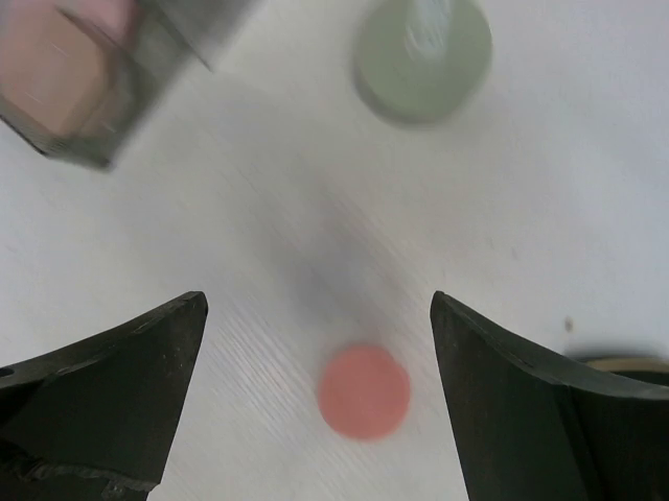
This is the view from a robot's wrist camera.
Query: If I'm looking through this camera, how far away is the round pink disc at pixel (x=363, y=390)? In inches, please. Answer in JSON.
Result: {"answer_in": 9.2}
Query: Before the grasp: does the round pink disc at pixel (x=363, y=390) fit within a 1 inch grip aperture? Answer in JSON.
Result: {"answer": false}
